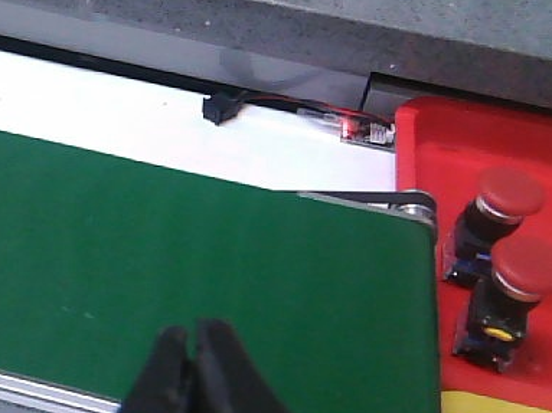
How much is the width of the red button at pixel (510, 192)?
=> 35 millimeters
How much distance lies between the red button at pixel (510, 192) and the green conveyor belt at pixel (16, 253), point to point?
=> 276 millimeters
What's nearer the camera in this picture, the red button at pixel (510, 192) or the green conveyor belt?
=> the green conveyor belt
